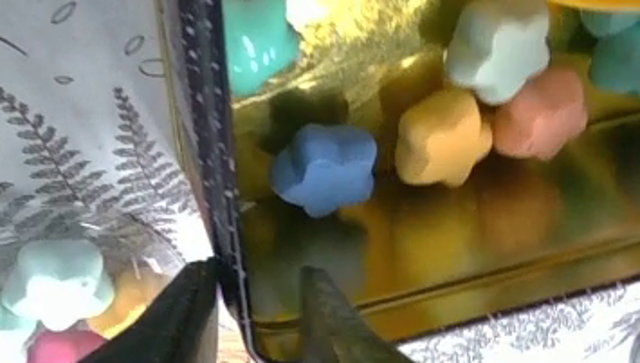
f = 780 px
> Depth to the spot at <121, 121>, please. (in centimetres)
Roughly 16.5 centimetres.
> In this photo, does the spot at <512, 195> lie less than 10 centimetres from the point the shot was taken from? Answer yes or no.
No
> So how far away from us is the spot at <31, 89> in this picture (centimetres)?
It's about 15.3 centimetres away.
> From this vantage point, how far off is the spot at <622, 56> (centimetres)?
The camera is 18.5 centimetres from the spot at <622, 56>.
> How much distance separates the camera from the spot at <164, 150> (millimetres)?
The spot at <164, 150> sits about 174 millimetres away.
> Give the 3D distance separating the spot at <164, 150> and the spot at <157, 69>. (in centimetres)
Best guess: 2.1 centimetres.
